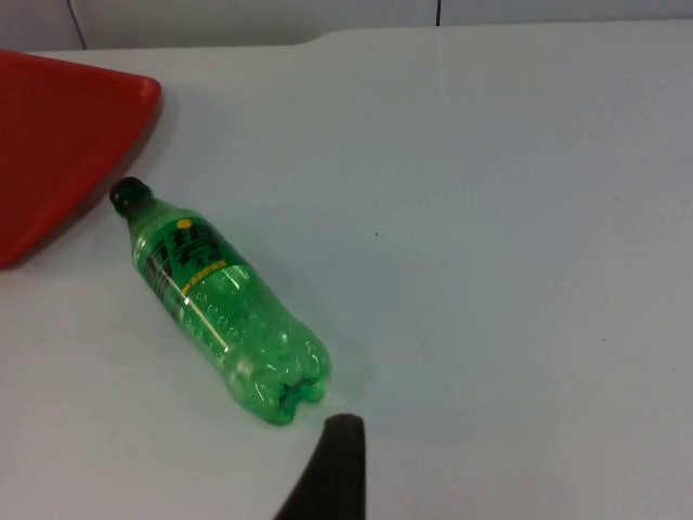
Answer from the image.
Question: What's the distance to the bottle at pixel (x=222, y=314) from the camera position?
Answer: 42.7 cm

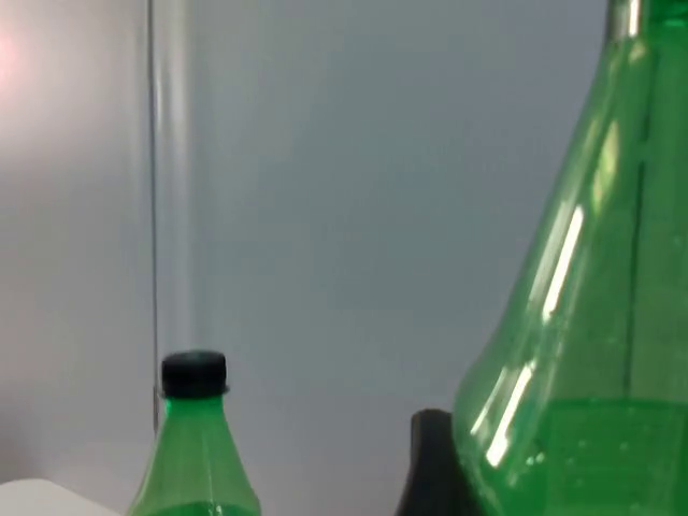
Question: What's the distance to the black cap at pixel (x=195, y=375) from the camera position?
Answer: 29.4 cm

